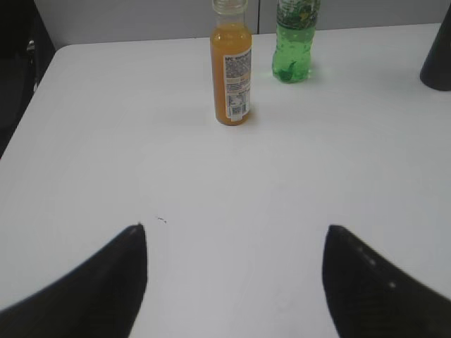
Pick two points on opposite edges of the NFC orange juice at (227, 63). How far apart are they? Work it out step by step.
Physical span ~ 5.0 cm
Endpoints: (211, 63), (251, 63)
Span in pixels = 251 - 211 = 40 px
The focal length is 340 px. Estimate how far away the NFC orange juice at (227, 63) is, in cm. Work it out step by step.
Depth = focal length * physical span / span in pixels = 340 * 5.0 / 40 = 42.5 cm
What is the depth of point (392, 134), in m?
0.485
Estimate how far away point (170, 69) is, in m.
0.608
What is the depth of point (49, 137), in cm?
48.8
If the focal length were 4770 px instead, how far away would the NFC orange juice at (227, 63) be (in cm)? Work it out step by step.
Depth = focal length * physical span / span in pixels = 4770 * 5.0 / 40 = 596.2 cm
